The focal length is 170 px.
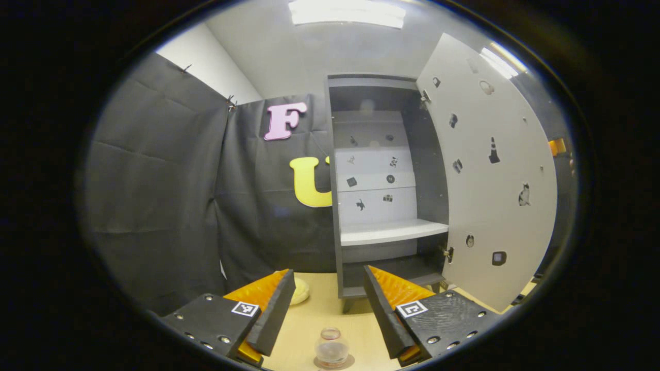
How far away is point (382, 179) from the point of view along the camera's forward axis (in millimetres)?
749

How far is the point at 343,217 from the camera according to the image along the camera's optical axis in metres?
0.74

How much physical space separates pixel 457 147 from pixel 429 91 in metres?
0.28

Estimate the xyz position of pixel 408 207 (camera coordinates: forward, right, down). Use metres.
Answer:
(0.723, 0.387, 0.115)

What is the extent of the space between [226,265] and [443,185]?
1270 millimetres

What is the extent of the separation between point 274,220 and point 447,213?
84.7 cm

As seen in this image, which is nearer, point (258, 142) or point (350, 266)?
point (350, 266)

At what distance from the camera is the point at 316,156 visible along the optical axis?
0.94 meters

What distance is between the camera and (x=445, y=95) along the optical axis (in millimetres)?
342

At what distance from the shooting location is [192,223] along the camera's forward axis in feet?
2.08

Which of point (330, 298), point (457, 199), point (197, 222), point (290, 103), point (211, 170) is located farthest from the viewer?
point (290, 103)

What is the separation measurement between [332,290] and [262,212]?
2.024ft

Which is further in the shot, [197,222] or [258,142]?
[258,142]

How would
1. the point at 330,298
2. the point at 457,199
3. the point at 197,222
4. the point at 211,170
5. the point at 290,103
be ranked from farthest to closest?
the point at 290,103
the point at 211,170
the point at 197,222
the point at 330,298
the point at 457,199

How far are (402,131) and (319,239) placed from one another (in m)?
0.81

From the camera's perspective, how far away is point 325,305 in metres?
0.51

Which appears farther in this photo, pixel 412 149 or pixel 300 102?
pixel 300 102

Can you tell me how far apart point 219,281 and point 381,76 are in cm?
149.8

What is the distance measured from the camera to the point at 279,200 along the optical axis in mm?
889

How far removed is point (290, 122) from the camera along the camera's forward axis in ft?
3.29

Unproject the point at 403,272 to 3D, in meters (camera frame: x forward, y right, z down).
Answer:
(0.517, 0.297, 0.385)

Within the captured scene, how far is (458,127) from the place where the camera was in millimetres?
336

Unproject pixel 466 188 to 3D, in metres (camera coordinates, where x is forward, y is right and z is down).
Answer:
(0.340, 0.390, 0.004)
